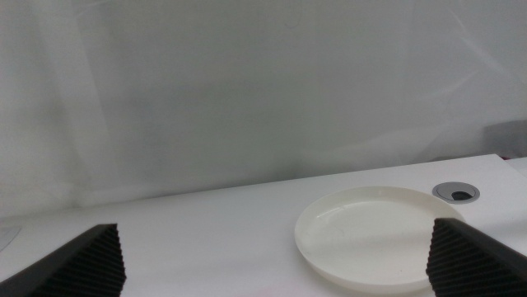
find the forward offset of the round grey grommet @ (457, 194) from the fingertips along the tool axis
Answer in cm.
34.1
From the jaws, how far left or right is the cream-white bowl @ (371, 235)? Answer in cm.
right by 11.7
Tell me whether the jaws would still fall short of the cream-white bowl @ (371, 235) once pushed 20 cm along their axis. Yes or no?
yes
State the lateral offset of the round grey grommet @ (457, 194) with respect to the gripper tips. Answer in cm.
right by 24.6
